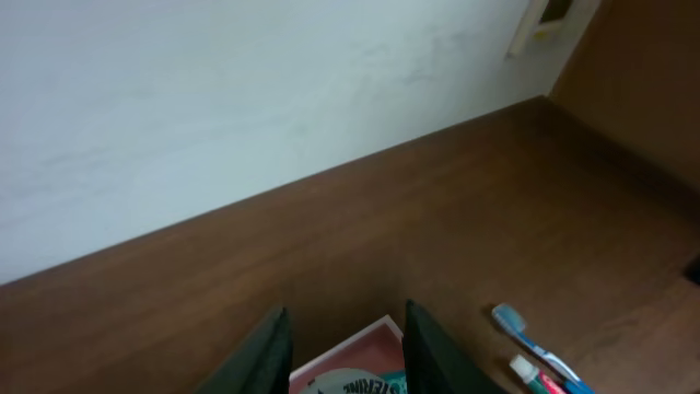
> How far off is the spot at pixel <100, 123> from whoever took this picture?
340 mm.
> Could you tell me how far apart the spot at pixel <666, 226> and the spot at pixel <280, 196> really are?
631 mm.
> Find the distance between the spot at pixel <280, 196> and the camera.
533 mm.
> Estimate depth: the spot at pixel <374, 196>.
554 mm.
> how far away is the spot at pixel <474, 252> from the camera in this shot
502 mm.
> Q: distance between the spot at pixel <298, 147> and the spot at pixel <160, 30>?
229 mm.
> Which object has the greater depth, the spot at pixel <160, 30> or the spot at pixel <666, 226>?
The spot at pixel <666, 226>.
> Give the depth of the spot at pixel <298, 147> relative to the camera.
509 mm.
